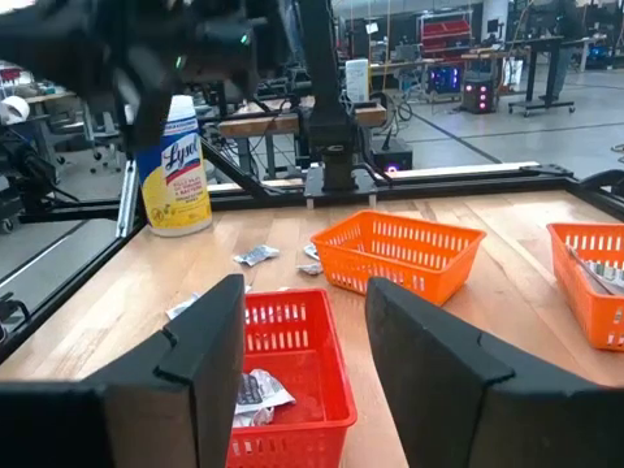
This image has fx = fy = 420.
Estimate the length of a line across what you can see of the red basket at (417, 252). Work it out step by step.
Real span: about 17.5 cm
Edges: (314, 243), (470, 270)
Span in pixels = sqrt((470 - 314)^2 + (270 - 243)^2) = 158 px
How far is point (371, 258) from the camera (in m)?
0.46
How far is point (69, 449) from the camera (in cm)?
3.6
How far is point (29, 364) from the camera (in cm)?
43.6
